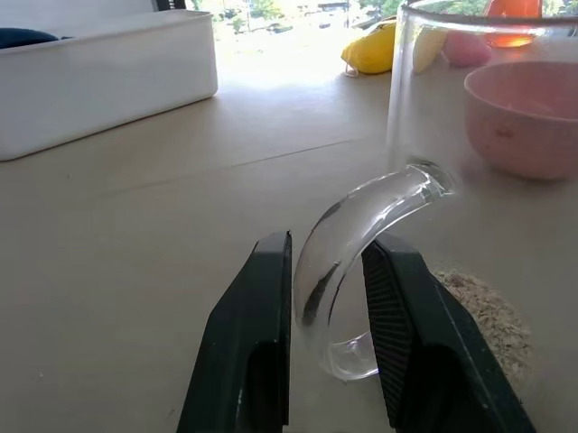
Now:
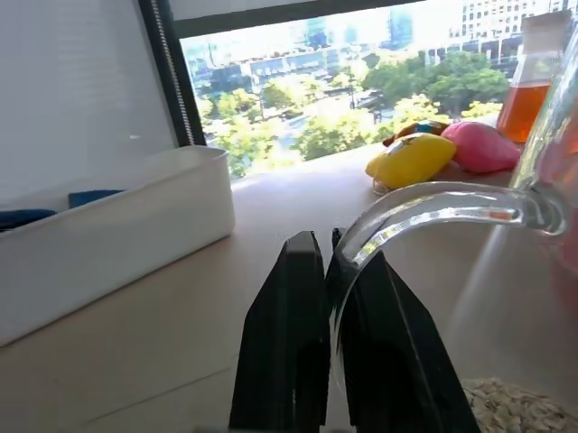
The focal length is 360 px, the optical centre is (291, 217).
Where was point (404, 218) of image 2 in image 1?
moved
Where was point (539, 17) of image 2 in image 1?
out of view
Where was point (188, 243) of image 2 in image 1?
[173, 97]
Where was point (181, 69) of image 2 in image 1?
out of view
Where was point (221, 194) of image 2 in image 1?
[206, 55]
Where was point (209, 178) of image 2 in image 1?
[195, 36]
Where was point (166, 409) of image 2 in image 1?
[157, 194]
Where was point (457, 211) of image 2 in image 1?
moved
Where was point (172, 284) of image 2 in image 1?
[158, 129]
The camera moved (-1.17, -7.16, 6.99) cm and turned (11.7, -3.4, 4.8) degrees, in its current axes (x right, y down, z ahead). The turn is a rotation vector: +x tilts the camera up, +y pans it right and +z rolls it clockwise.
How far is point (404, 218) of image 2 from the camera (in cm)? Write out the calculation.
Match in image 1: it moved, so can't triangulate
Depth by eye ≈ 7.6 cm
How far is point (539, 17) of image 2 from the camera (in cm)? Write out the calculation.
Match in image 1: out of view, so can't triangulate
Depth by eye ≈ 44.9 cm
